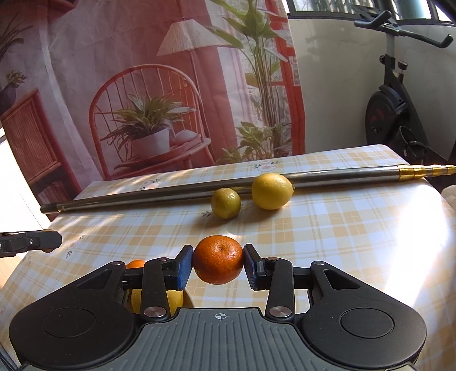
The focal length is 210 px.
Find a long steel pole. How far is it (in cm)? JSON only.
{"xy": [395, 173], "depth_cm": 28.0}
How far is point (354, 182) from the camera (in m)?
0.308
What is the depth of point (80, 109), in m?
0.554
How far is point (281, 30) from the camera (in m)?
0.678
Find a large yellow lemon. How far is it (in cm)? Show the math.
Pixel: (271, 189)
Endpoints: (251, 191), (293, 191)
Apparent span = 293 - 251 = 42 px
Physical span ~ 6.3 cm
Distance = focal length * physical span / apparent span = 210 * 6.3 / 42 = 31.5 cm
